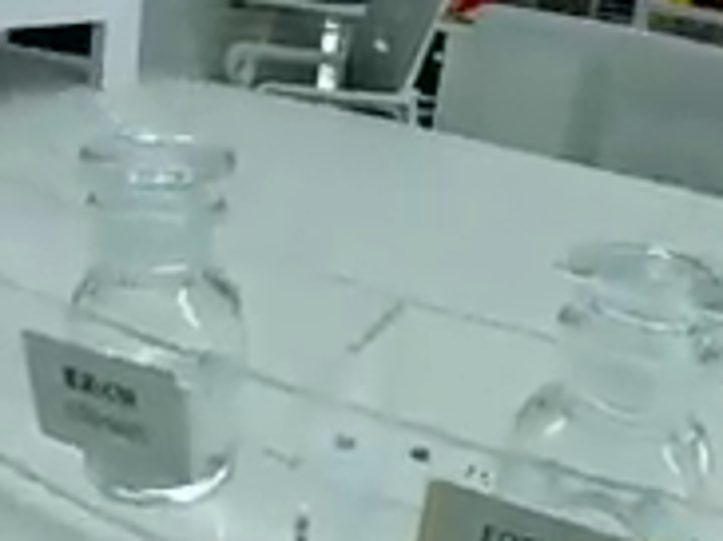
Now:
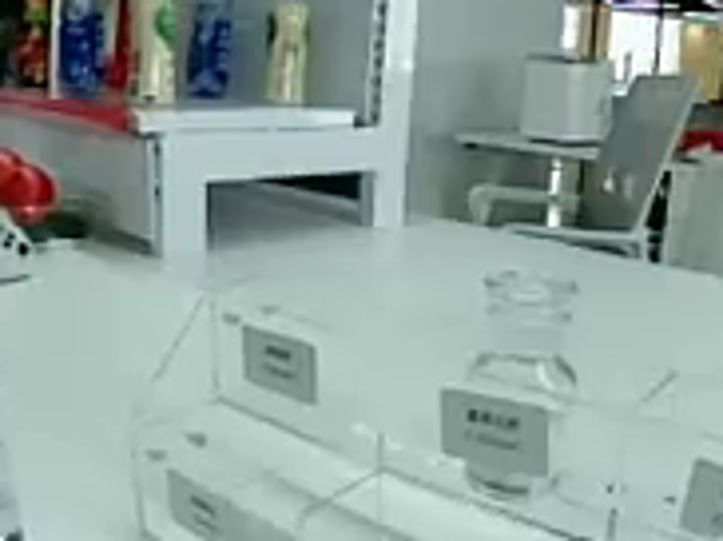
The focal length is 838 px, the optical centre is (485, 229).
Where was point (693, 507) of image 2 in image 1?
out of view
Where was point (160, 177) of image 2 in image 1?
out of view
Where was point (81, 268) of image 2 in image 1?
out of view
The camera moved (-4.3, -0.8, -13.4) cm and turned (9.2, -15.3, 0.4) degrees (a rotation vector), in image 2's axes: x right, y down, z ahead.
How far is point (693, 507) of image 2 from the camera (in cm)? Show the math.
In image 1: out of view, so can't triangulate
Estimated depth ~ 28.2 cm
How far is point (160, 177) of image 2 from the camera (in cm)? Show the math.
In image 1: out of view, so can't triangulate
Estimated depth ~ 89.1 cm
